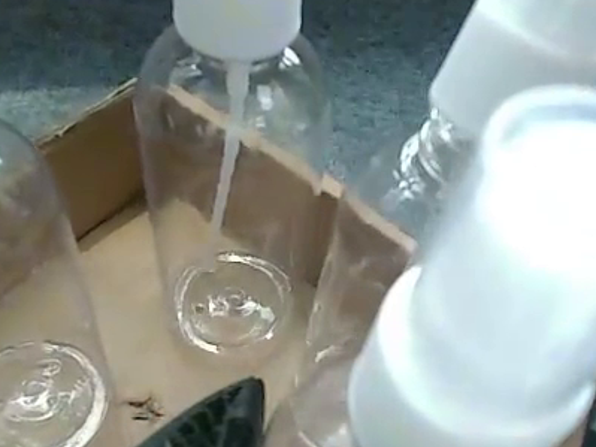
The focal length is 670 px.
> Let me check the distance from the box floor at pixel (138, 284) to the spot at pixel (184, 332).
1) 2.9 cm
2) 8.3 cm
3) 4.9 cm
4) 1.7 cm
1
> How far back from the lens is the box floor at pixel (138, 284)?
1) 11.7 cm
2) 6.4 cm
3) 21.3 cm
3
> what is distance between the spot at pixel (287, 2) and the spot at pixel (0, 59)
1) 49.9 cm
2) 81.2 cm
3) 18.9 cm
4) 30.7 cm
3
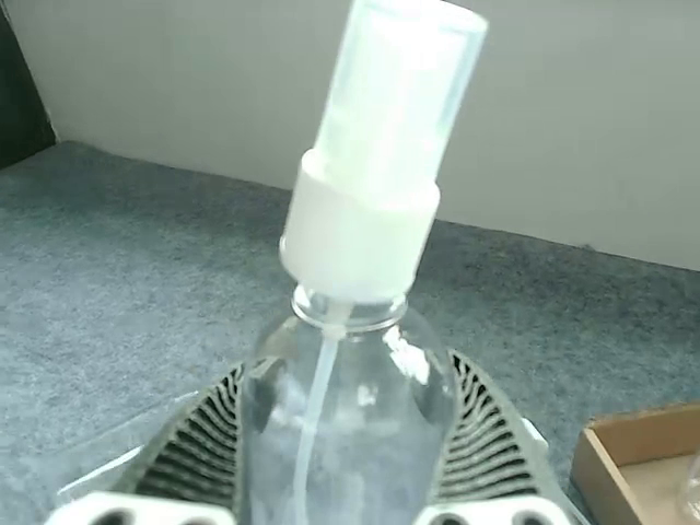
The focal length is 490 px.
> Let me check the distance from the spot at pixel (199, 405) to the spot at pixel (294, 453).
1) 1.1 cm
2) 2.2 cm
2
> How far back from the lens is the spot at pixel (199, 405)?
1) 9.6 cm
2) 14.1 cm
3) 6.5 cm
1
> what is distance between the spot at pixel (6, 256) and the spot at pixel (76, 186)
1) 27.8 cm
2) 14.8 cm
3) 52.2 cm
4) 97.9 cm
2
